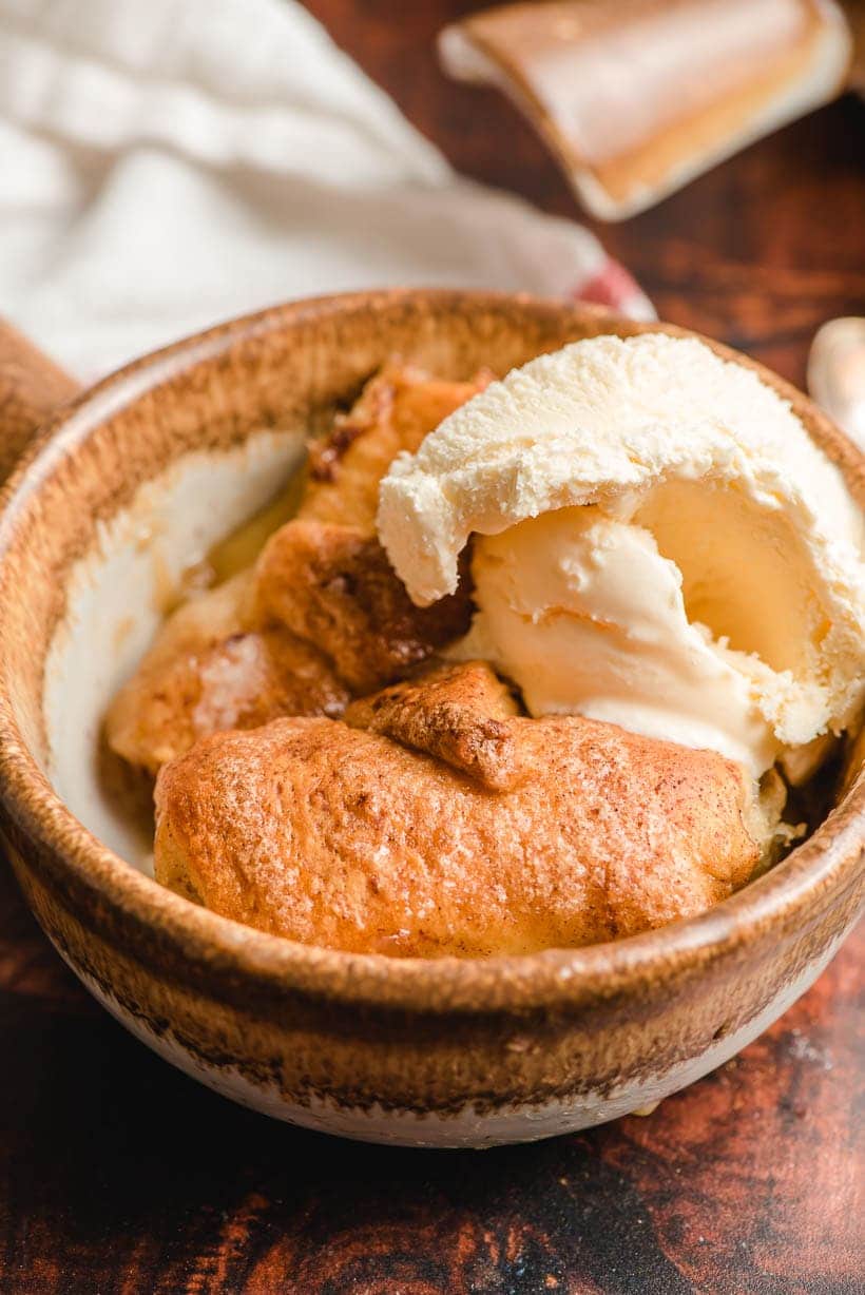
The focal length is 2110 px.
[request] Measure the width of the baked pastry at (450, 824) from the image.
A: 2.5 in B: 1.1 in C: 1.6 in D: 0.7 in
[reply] C
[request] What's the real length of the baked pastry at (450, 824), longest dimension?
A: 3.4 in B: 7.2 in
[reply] A
